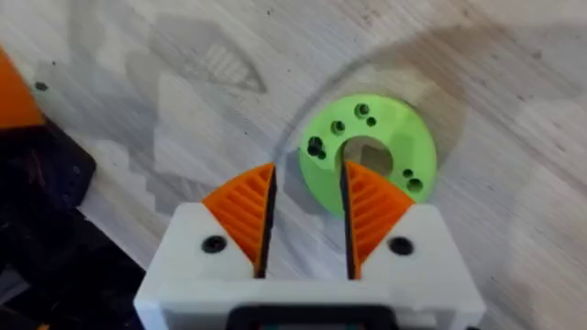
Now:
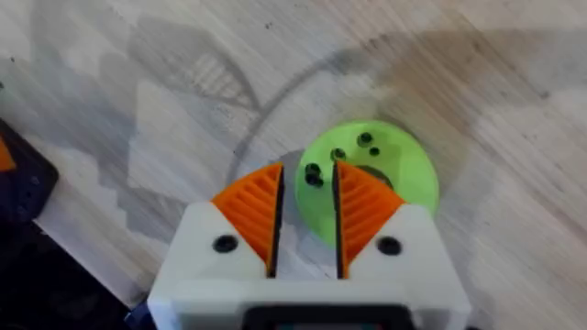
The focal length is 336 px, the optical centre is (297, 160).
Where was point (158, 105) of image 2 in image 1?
[177, 95]
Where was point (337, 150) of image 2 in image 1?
[338, 123]
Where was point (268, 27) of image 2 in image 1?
[269, 13]
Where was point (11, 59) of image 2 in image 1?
[52, 63]
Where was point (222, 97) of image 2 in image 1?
[232, 82]
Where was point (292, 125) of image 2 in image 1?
[296, 103]
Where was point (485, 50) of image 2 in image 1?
[474, 16]
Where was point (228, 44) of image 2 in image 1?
[235, 32]
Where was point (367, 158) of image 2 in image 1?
[365, 128]
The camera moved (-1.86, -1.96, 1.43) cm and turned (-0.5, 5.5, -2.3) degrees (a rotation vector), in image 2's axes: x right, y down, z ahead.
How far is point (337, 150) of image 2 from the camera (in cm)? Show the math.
Match in image 1: (338, 123)
Lens distortion: small
Corrected for the turn = (338, 123) rotated by (0.5, -5.5, 2.3) degrees = (307, 121)
Disparity in x = 307 - 337 = -30 px
Pixels from centre = 307 - 297 = 10 px
Depth = (focal length × move right - pixels from centre × move ahead) / disparity = (336 × (-1.86) - 10 × 1.43) / (-30) = (-624.96 - 14.3) / (-30) = -639.26 / (-30) = 21.3 cm
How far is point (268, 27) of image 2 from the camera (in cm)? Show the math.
Match in image 1: (269, 13)
Lens distortion: small
Corrected for the turn = (269, 13) rotated by (0.5, -5.5, 2.3) degrees = (242, 6)
Disparity in x = 242 - 268 = -26 px
Pixels from centre = 242 - 297 = -55 px
Depth = (focal length × move right - pixels from centre × move ahead) / disparity = (336 × (-1.86) - (-55) × 1.43) / (-26) = (-624.96 - (-78.65)) / (-26) = -546.31 / (-26) = 21.0 cm
